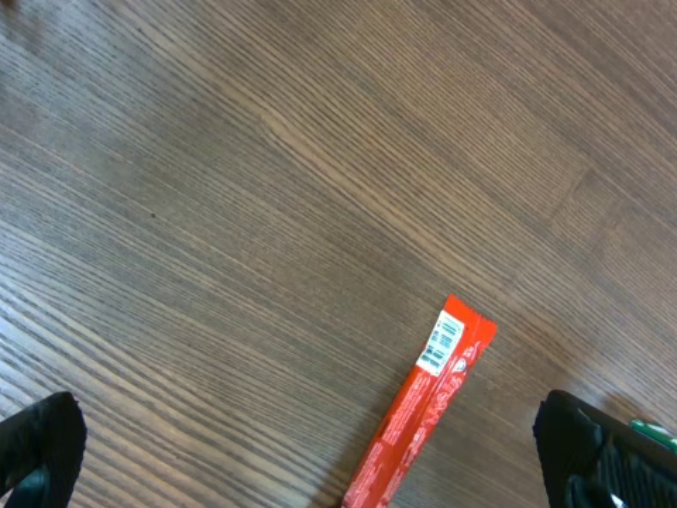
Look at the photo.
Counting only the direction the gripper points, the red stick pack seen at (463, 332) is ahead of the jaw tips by 13.8 centimeters.
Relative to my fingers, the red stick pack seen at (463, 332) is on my right.
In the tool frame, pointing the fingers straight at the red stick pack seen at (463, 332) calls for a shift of 8.3 centimeters to the right and 7.7 centimeters down.
